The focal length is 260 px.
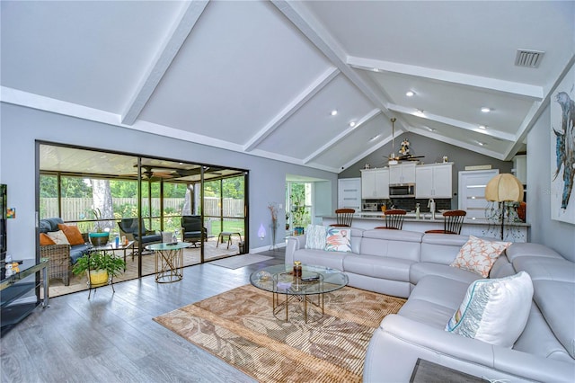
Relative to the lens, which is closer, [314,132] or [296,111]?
[296,111]

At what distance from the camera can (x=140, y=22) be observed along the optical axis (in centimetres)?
284

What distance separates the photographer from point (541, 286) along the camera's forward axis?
159cm

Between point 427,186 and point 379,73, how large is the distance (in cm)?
459

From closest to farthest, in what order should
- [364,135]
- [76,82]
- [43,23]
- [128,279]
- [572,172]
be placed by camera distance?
[572,172], [43,23], [76,82], [128,279], [364,135]

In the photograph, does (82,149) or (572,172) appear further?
(82,149)

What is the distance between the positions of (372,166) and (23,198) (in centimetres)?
861

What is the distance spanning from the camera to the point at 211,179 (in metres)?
5.81

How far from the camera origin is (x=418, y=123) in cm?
728

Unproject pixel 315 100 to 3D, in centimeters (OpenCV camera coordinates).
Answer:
(58, -187, 532)

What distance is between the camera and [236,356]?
216 cm

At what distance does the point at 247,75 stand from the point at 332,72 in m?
1.51

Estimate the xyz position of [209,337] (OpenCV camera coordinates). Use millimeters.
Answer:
(-732, 1376, 2445)

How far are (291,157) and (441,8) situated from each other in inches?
208

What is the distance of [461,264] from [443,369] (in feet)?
7.81

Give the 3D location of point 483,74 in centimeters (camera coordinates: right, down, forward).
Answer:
(237, -142, 314)

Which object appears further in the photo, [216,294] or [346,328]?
[216,294]

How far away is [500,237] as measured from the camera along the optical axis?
159 inches

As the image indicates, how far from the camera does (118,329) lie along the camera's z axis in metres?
2.59

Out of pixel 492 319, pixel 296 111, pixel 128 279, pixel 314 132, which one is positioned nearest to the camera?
pixel 492 319

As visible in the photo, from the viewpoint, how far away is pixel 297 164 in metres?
7.73

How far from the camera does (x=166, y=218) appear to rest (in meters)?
5.82

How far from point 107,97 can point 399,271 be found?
15.1 feet
